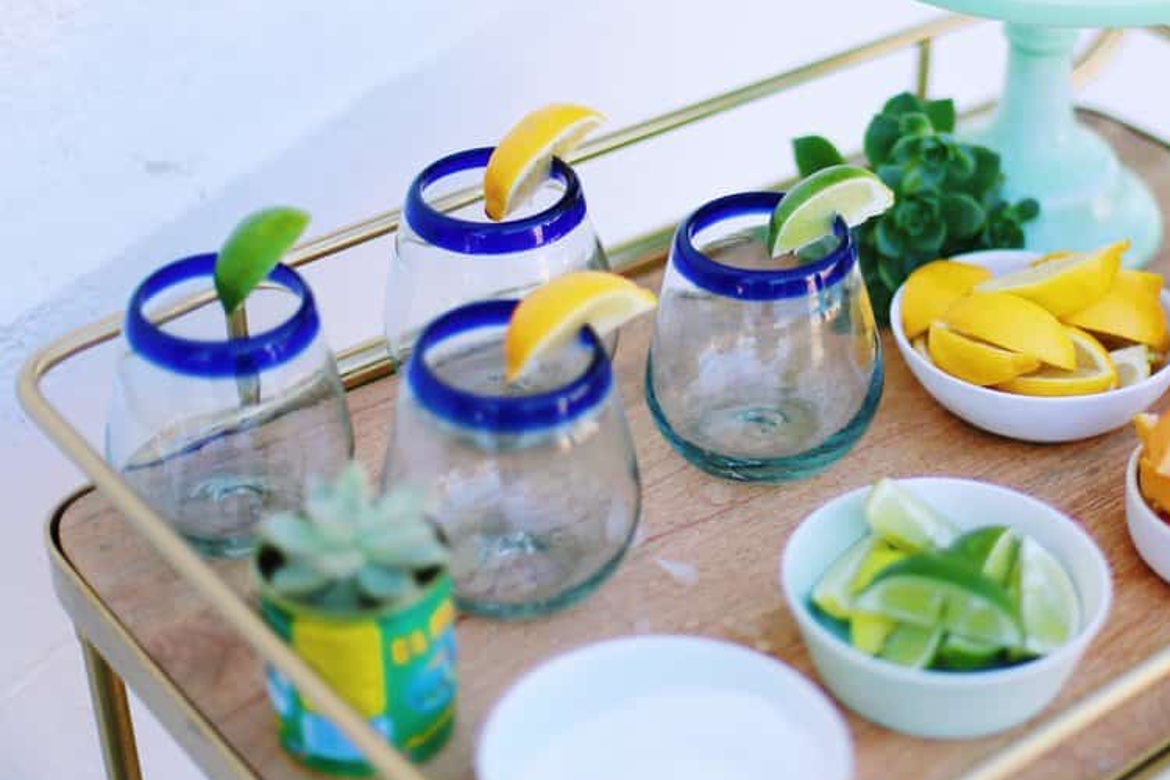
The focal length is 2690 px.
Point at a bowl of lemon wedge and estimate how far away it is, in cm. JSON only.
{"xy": [1042, 340], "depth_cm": 117.1}
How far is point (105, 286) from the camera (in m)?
1.321
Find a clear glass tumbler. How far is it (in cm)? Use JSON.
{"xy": [515, 462], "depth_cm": 102.3}
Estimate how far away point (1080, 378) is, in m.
1.180
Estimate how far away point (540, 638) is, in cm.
107.1
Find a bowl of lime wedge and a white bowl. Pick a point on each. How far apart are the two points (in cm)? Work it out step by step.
Bowl of lime wedge: pixel (943, 602), depth ≈ 101.9 cm
White bowl: pixel (933, 685), depth ≈ 99.6 cm
Offset across the image ≈ 2.8 cm
Depth offset = 101.9 - 99.6 = 2.3 cm
Total distance = √(offset across the image² + depth offset²) = √(2.8² + 2.3²) = 3.6 cm
